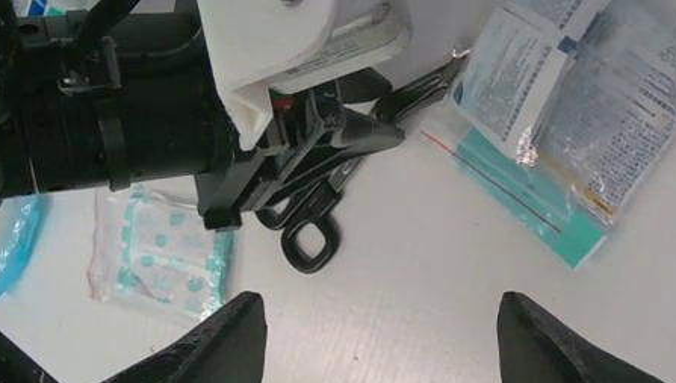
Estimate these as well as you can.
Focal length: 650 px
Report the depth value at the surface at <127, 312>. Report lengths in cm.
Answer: 43.1
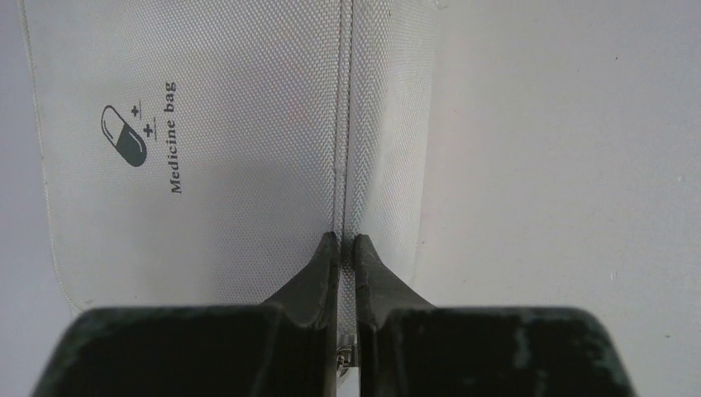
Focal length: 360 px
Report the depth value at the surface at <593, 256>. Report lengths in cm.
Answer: 17.7
